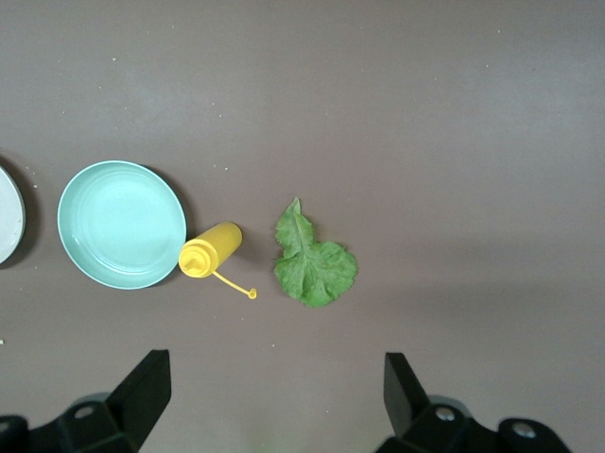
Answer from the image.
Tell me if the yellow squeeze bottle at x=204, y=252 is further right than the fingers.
No
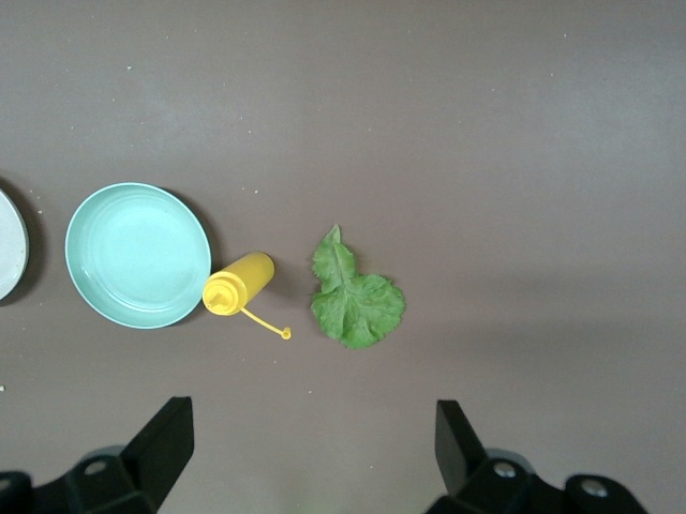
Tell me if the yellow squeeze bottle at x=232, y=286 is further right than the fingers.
No
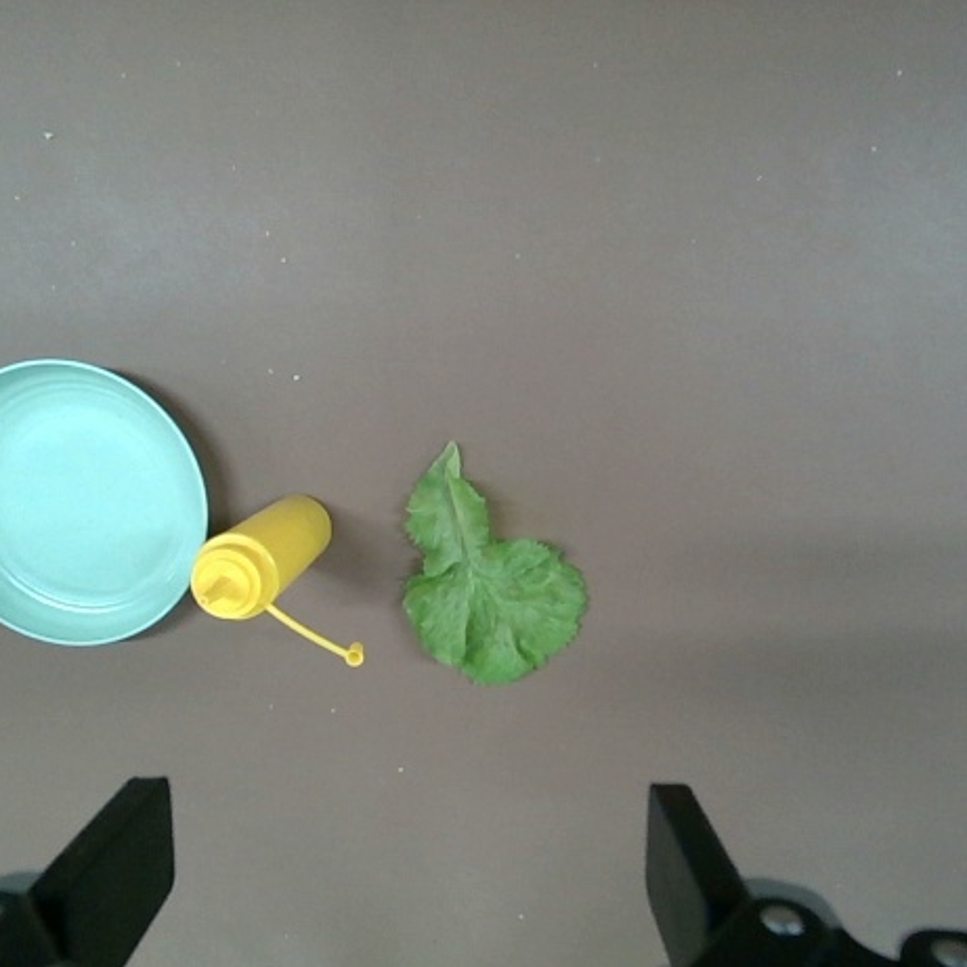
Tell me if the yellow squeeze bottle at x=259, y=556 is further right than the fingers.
No
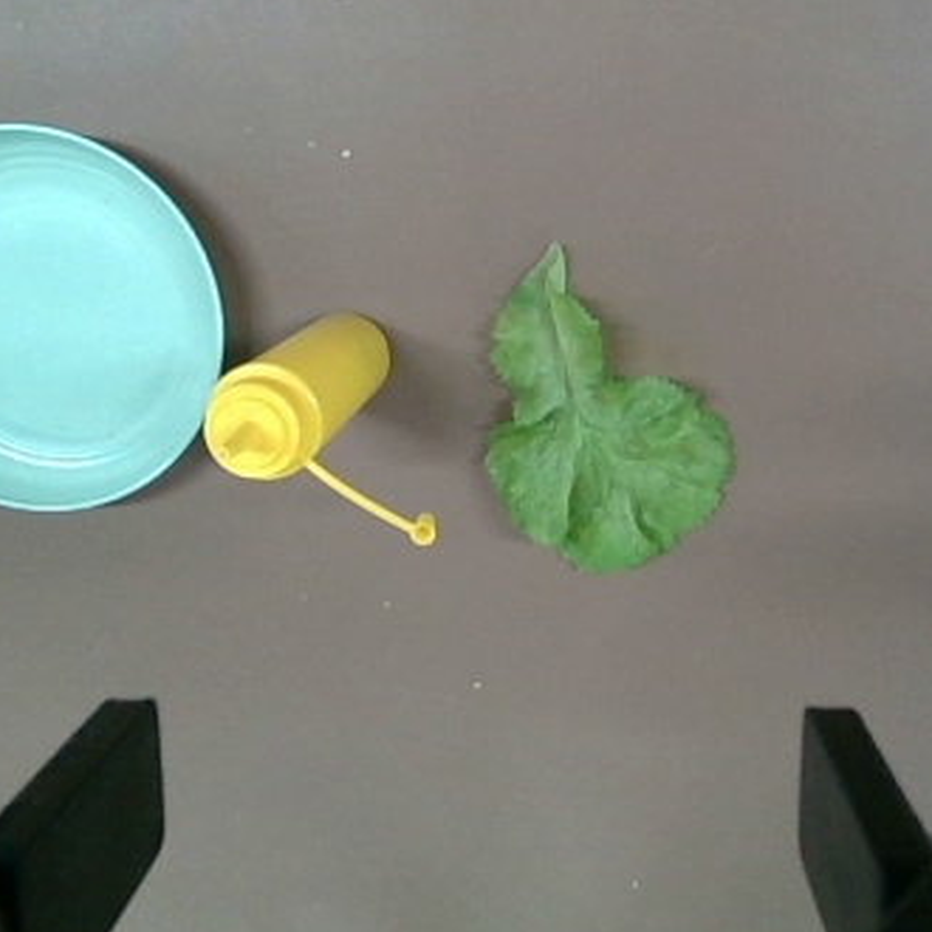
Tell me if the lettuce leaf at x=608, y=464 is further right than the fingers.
Yes
